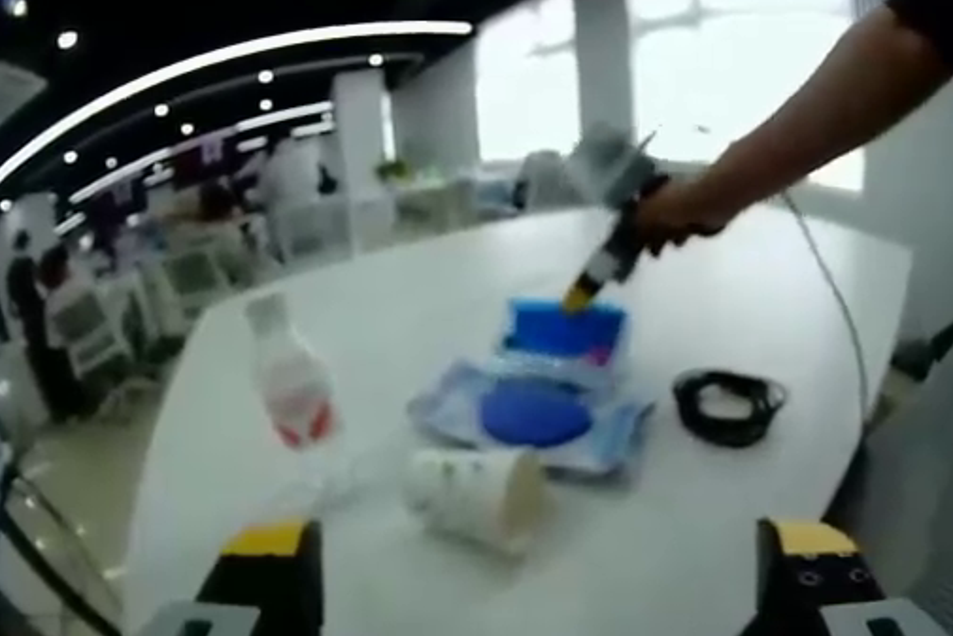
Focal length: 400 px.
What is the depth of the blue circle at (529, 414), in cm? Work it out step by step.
Real size ≈ 10.3 cm
Edge pixels: (480, 414), (589, 414)
Size in the image = 589 - 480 = 109 px
Depth = focal length · real size / size in the image = 400 · 10.3 / 109 = 37.8 cm
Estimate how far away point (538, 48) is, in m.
3.143
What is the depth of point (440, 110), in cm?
466.7
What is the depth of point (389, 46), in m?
4.013
